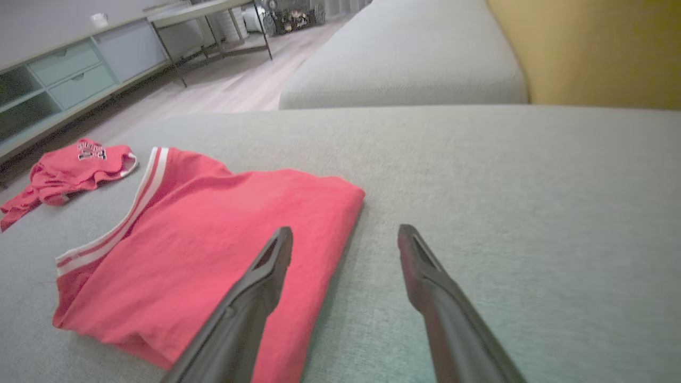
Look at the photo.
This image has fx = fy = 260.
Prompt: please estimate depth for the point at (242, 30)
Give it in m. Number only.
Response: 2.982

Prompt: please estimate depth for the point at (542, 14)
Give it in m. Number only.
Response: 0.491

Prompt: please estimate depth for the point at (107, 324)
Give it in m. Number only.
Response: 0.187

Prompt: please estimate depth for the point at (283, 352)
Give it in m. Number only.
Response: 0.150

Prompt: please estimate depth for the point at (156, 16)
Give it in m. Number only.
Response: 1.892

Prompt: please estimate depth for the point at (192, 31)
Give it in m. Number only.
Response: 2.354

